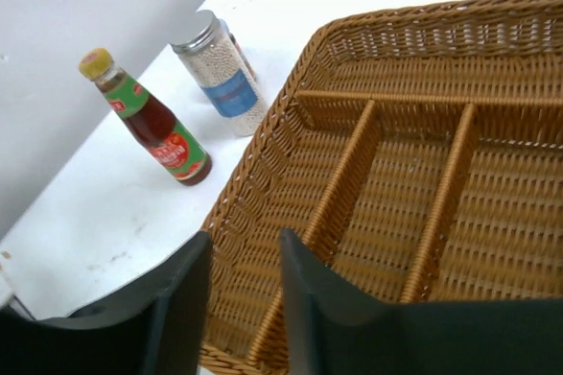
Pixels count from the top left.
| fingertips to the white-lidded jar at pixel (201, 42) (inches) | 11.7 |
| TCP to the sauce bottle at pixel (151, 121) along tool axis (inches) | 9.4 |
